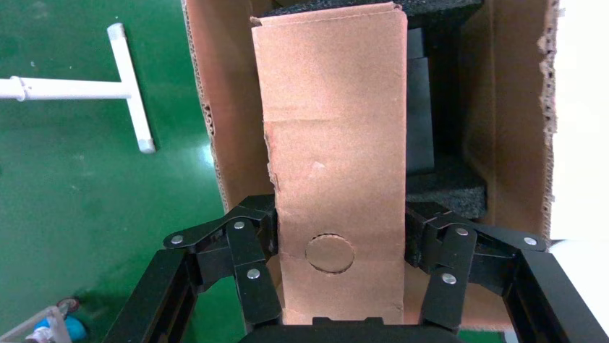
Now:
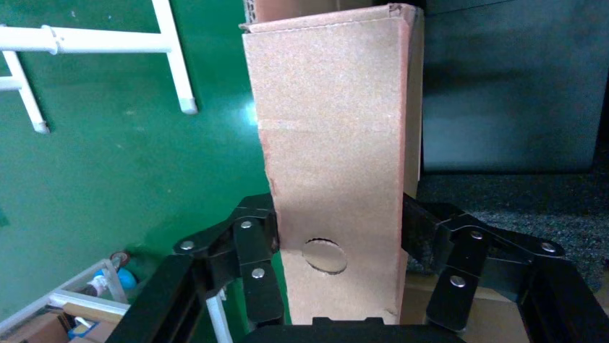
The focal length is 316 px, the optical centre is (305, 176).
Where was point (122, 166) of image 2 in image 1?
[76, 207]
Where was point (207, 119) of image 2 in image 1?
[164, 158]
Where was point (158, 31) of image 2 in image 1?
[118, 80]
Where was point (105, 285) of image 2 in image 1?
[50, 337]
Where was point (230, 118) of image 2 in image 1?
[187, 156]
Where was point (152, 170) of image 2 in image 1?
[107, 209]
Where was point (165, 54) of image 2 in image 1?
[125, 100]
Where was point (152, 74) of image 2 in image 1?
[109, 118]
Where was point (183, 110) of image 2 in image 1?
[141, 149]
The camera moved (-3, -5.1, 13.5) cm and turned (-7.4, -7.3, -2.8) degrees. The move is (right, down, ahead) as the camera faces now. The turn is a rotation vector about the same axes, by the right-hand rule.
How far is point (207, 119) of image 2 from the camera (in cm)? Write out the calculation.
Match in image 1: (164, 158)
Lens distortion: small
Corrected for the turn = (164, 158) rotated by (7.4, 7.3, 2.8) degrees = (210, 113)
Shift in y = 113 - 119 = -6 px, too small to triangulate
Depth ≈ 117.3 cm
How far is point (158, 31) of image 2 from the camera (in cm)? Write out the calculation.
Match in image 1: (118, 80)
Lens distortion: small
Corrected for the turn = (118, 80) rotated by (7.4, 7.3, 2.8) degrees = (167, 33)
Shift in x = 167 - 158 = 9 px, too small to triangulate
Depth ≈ 109.3 cm
